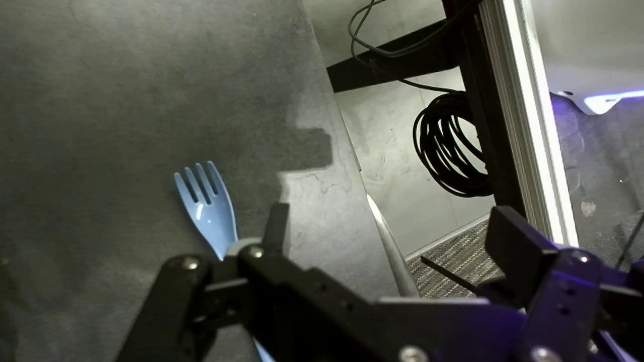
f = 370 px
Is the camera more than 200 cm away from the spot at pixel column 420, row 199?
No

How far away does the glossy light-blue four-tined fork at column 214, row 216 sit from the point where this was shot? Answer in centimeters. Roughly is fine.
Around 24 cm

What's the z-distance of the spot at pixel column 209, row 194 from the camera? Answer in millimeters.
Around 238 mm

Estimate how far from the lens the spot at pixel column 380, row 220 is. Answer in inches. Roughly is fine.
Around 12 in

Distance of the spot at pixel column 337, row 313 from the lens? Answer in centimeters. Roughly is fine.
Around 8 cm

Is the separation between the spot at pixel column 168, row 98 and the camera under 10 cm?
No

